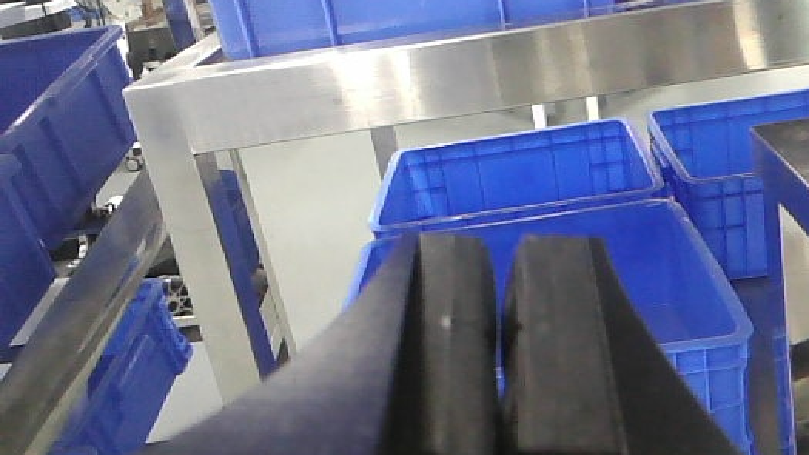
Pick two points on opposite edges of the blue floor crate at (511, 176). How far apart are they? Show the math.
Physical size ≈ 43.3 cm
Edge pixels: (378, 196), (646, 156)
Size in pixels = √((646 - 378)² + (196 - 156)²) = 271 px
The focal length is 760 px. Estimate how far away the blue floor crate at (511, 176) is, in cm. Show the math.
Distance = focal length × physical size / size in pixels = 760 × 43.3 / 271 = 121.4 cm
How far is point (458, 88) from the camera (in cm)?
56.7
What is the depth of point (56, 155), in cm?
99.5
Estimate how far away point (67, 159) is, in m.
1.017
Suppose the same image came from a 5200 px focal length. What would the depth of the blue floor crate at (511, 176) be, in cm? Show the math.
Distance = focal length × physical size / size in pixels = 5200 × 43.3 / 271 = 830.8 cm
